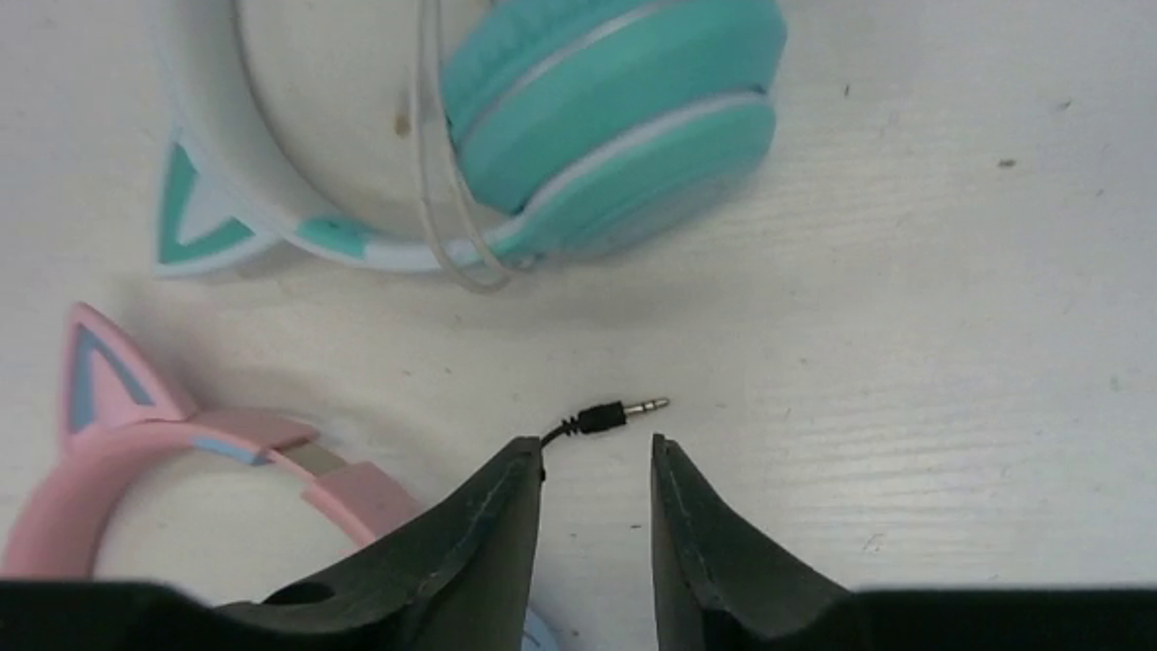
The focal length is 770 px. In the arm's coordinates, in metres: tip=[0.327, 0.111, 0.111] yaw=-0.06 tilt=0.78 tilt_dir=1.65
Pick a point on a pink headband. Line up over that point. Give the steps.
Pink headband: at (128, 419)
Spot straight below the gripper: (647, 390)
Gap right in the picture ≈ -0.159 m
Gap up in the picture ≈ -0.010 m
Picture right, in the arm's axes = (cos(yaw), sin(yaw)) = (cos(-0.06), sin(-0.06)) = (0.998, -0.060)
Picture up, in the arm's axes = (-sin(yaw), cos(yaw)) = (0.060, 0.998)
Move = gap right · picture right + gap up · picture up = -0.159 · (0.998, -0.060) + (-0.010) · (0.060, 0.998) = (-0.159, 0.000) m
Goal = tip + move = (0.327, 0.111) + (-0.159, 0.000) = (0.168, 0.111) m
Length of the move = √((-0.159)² + 0.000²) = 0.159 m
Lined up before the move (within 0.02 m)? 0.159 ≥ 0.02, so no
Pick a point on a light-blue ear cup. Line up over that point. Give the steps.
Light-blue ear cup: at (610, 88)
Spot straight below the gripper: (647, 390)
Gap right in the picture ≈ -0.001 m
Gap up in the picture ≈ 0.075 m
Picture right, in the arm's axes = (cos(yaw), sin(yaw)) = (cos(-0.06), sin(-0.06)) = (0.998, -0.060)
Picture up, in the arm's axes = (-sin(yaw), cos(yaw)) = (0.060, 0.998)
Move = gap right · picture right + gap up · picture up = -0.001 · (0.998, -0.060) + 0.075 · (0.060, 0.998) = (0.004, 0.075) m
Goal = tip + move = (0.327, 0.111) + (0.004, 0.075) = (0.331, 0.186) m
Length of the move = √(0.004² + 0.075²) = 0.075 m
Lined up before the move (within 0.02 m)? 0.075 ≥ 0.02, so no
